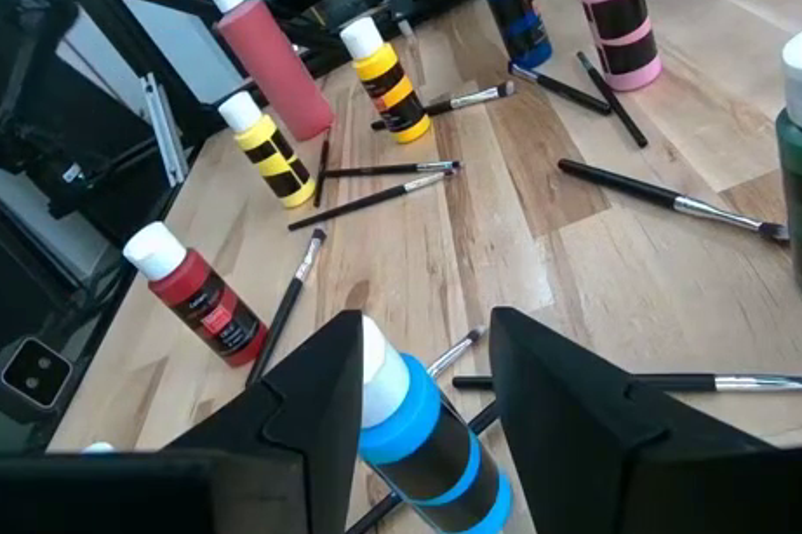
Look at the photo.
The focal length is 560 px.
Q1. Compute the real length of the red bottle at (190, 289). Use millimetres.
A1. 102 millimetres

